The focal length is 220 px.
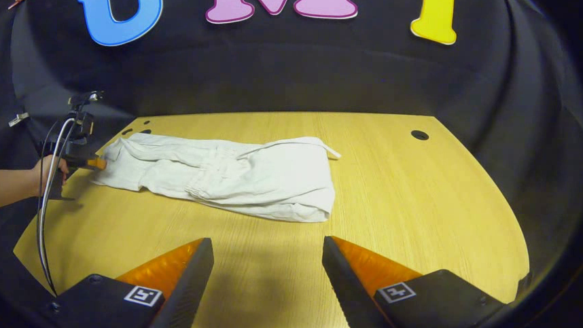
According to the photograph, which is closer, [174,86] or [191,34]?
[191,34]

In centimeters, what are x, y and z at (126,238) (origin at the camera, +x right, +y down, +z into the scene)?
(-28.9, 16.3, 29.1)

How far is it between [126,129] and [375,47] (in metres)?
0.884

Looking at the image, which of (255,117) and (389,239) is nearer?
(389,239)

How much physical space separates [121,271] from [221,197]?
24.1 centimetres

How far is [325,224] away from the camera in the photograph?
0.351 metres

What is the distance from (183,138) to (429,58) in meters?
0.767

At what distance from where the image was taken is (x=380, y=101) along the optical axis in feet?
2.069

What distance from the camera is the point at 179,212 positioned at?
35.7 centimetres

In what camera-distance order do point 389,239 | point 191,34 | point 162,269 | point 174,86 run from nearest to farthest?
point 162,269
point 389,239
point 191,34
point 174,86

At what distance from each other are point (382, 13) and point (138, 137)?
0.819 m

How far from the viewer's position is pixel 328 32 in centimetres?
45.3

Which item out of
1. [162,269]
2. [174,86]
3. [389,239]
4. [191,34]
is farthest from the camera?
[174,86]

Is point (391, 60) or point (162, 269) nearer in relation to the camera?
point (162, 269)

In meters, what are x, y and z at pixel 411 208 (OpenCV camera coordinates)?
(0.232, 0.100, 0.369)

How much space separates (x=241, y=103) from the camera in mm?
640

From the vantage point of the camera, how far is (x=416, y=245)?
0.994 feet

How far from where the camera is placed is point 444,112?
64.0 cm

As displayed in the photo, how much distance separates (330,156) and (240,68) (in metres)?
0.359

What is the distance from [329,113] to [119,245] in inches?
27.02

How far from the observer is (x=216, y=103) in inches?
25.00

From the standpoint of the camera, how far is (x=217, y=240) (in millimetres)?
318

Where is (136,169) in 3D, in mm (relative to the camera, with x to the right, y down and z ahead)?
(-391, 23, 455)
